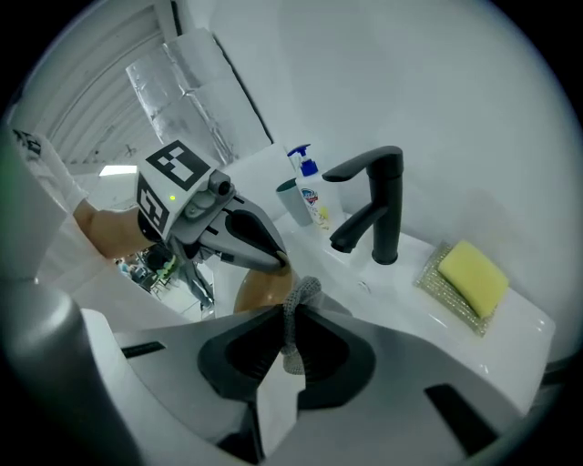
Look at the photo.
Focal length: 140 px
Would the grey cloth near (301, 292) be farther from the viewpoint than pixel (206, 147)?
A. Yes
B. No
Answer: B. No
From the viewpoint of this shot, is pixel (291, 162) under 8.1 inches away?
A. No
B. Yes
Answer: A. No
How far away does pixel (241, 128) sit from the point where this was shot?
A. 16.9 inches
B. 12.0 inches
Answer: A. 16.9 inches
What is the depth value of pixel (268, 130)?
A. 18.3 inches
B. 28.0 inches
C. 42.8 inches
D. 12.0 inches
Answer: A. 18.3 inches
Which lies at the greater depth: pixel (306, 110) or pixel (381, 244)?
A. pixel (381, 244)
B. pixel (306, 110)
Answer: B. pixel (306, 110)
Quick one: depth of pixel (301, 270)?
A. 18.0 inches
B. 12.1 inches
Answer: B. 12.1 inches
